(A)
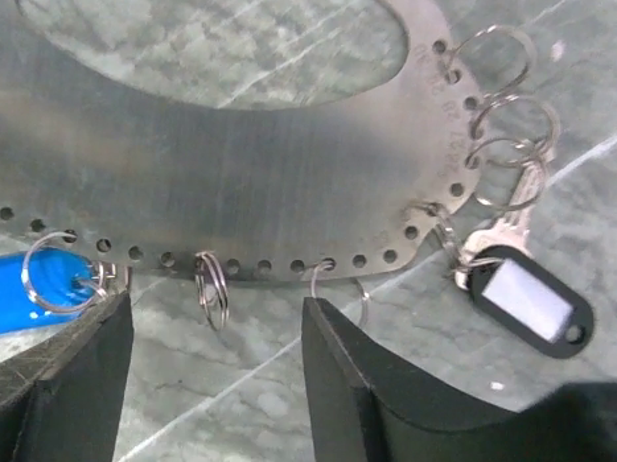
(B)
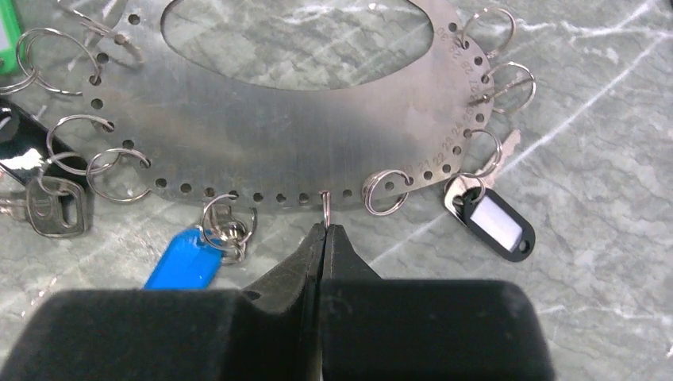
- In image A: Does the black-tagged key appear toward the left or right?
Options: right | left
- right
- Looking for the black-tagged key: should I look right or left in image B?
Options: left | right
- left
